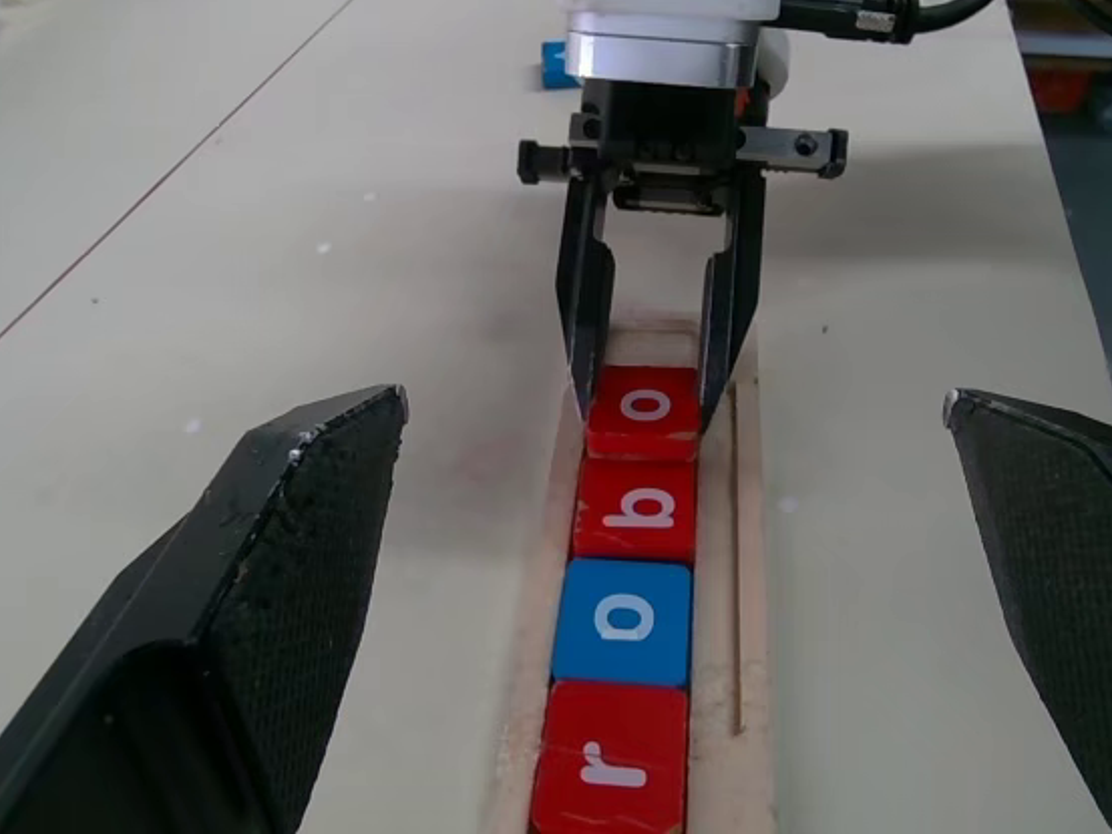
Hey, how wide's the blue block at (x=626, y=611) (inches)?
approx. 1.2 inches
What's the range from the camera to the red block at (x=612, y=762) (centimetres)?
approx. 16.8 centimetres
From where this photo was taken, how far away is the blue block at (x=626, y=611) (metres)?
approx. 0.191 metres
